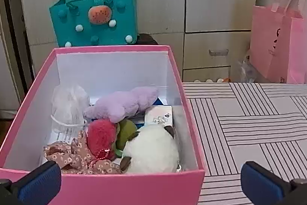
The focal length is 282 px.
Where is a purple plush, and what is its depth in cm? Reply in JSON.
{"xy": [126, 102], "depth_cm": 38.7}
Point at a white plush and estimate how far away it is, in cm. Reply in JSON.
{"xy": [153, 146], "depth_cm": 32.4}
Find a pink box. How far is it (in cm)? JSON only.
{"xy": [106, 197], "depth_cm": 25.0}
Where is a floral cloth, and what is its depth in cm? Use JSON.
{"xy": [77, 155], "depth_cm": 34.3}
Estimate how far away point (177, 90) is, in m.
0.393
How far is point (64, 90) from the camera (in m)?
0.443
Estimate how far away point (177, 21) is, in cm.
120.4
